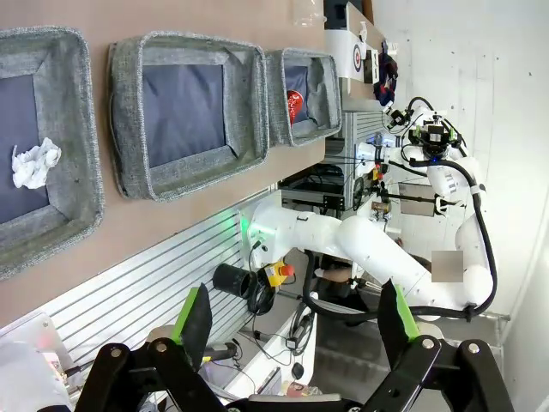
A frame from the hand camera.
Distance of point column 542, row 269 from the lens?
about 2.33 meters
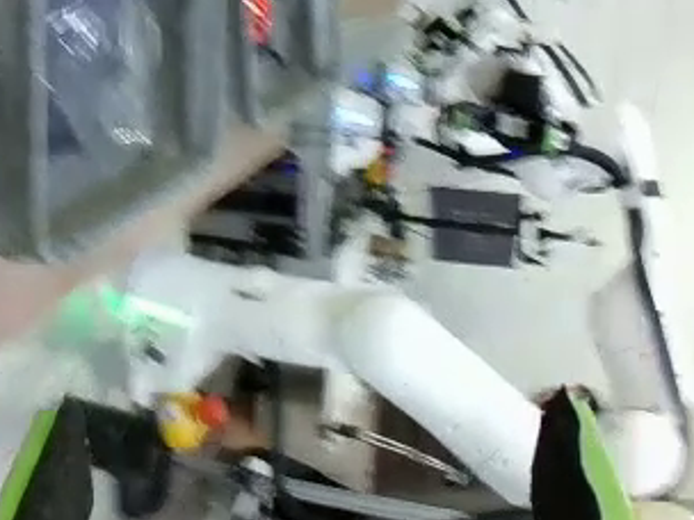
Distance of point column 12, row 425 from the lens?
about 0.82 meters
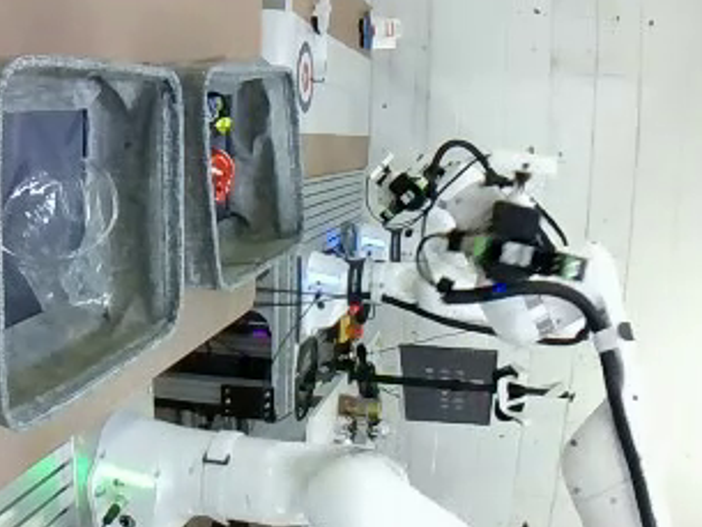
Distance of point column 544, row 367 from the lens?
about 3.62 meters
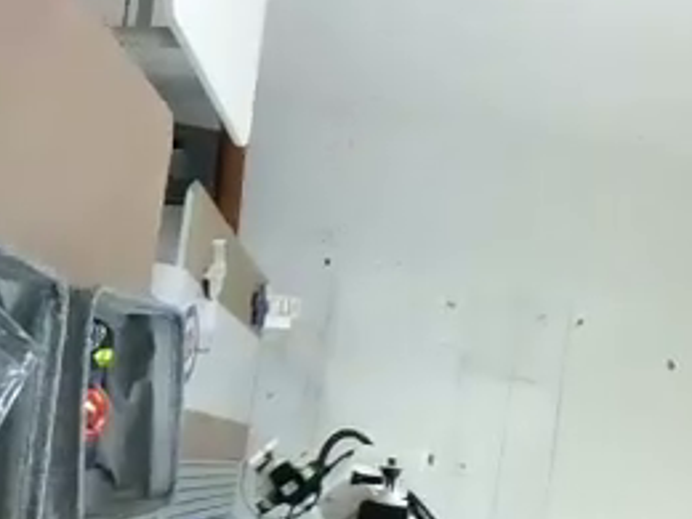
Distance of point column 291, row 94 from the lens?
about 3.92 meters
